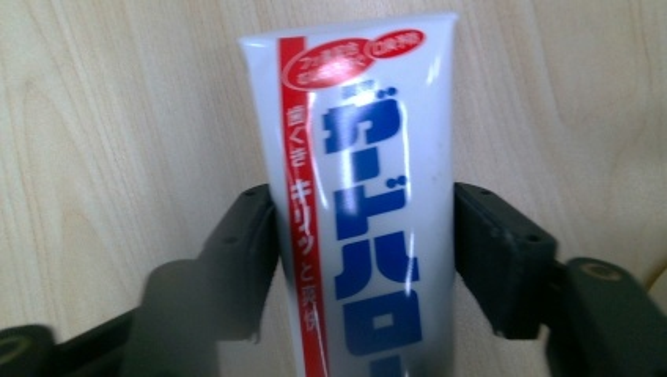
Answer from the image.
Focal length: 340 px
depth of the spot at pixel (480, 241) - 78mm
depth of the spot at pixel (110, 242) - 115mm
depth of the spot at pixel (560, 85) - 107mm
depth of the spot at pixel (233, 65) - 112mm
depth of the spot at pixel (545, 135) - 108mm
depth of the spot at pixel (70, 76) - 113mm
